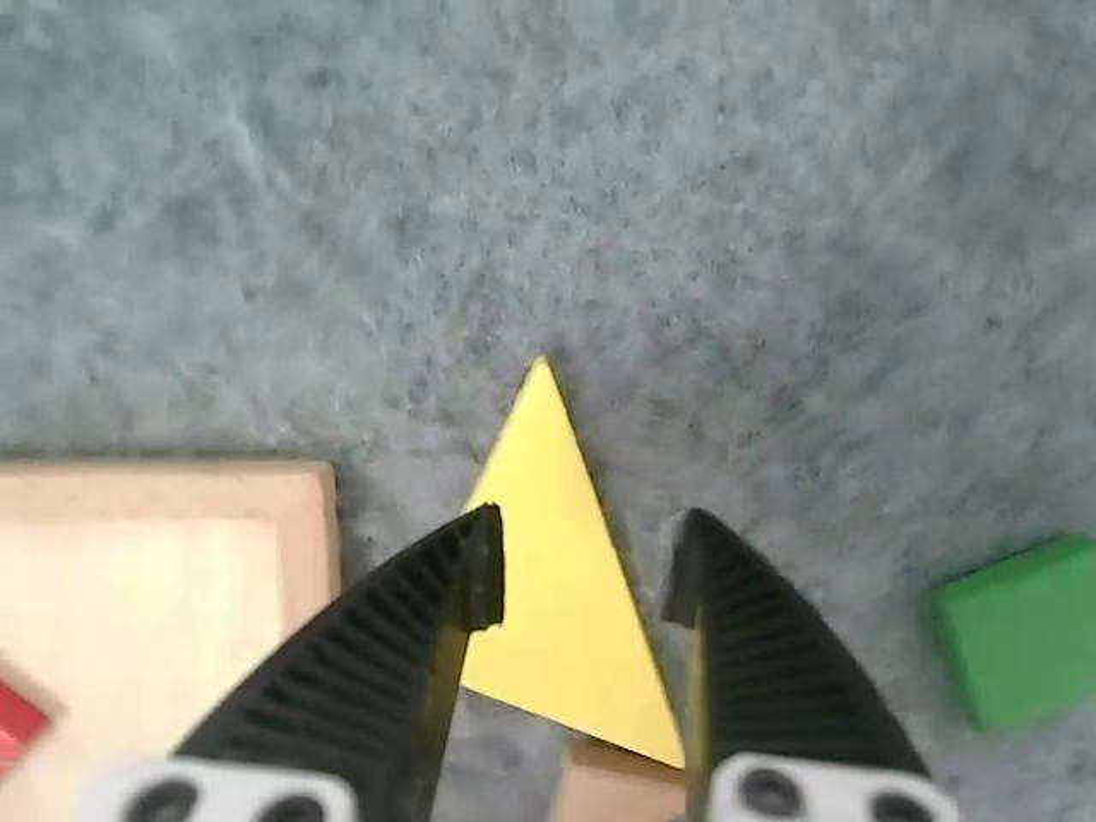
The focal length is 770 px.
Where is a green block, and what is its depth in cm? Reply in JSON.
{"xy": [1026, 624], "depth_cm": 16.5}
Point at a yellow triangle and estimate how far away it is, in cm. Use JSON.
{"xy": [555, 565], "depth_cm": 16.6}
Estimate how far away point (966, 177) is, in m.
0.15
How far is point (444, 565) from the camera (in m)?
0.11
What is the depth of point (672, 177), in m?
0.15
